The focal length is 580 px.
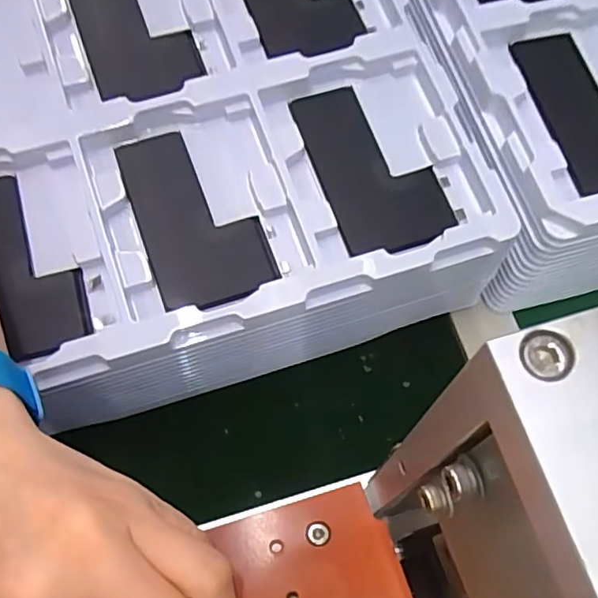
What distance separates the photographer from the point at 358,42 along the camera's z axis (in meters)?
0.37

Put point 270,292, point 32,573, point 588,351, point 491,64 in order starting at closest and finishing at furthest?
point 588,351 → point 32,573 → point 270,292 → point 491,64

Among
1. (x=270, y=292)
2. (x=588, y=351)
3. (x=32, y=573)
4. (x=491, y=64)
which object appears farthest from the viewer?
(x=491, y=64)

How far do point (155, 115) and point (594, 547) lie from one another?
32.8 centimetres

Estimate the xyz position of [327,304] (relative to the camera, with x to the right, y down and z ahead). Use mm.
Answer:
(14, 6, 308)

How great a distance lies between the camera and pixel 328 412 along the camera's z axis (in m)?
0.35

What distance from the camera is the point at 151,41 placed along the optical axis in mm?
392

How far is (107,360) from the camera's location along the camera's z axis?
282mm

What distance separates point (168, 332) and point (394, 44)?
0.22 m

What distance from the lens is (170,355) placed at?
0.972ft

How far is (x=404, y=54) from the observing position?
376mm

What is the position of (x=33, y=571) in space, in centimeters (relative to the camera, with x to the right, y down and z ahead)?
(-7.6, 7.8, 15.2)

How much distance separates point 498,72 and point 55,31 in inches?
10.15

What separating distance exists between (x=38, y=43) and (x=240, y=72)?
0.398ft

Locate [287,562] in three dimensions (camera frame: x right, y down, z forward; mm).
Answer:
(-5, 102, 207)

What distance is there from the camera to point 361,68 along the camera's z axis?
1.231 ft

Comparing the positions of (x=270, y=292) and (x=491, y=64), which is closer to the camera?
(x=270, y=292)

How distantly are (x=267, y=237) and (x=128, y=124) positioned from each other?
101 millimetres

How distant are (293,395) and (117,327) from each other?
118mm

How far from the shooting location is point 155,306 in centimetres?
30.0

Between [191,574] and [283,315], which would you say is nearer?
[191,574]

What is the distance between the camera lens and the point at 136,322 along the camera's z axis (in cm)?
29.1
